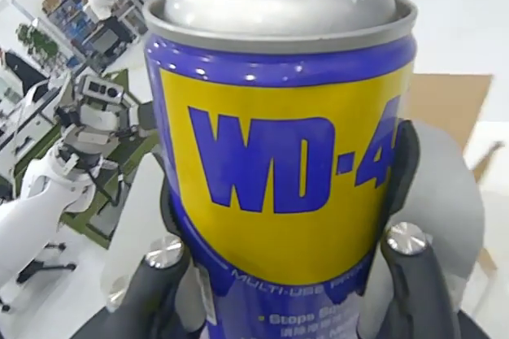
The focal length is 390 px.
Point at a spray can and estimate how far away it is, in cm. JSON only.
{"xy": [279, 49], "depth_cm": 7.1}
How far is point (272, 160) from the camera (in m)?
0.079
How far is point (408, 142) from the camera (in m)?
0.101
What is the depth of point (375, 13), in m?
0.079
